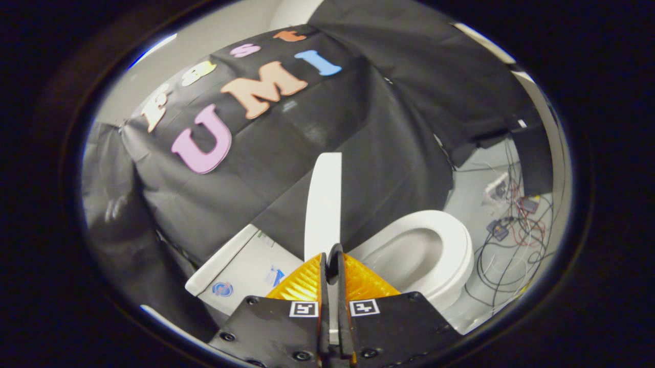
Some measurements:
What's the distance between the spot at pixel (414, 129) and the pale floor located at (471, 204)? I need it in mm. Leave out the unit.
568

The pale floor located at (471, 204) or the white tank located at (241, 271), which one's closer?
white tank

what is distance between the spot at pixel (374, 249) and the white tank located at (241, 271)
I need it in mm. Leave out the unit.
339

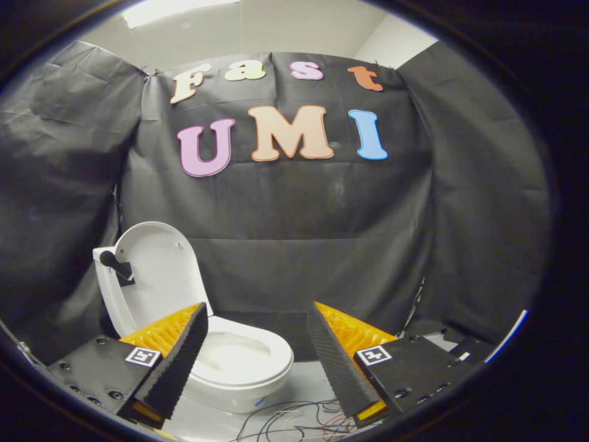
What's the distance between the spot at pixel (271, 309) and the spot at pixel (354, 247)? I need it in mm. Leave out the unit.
471

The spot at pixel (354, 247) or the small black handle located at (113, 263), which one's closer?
small black handle located at (113, 263)

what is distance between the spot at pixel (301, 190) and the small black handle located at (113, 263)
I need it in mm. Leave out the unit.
703

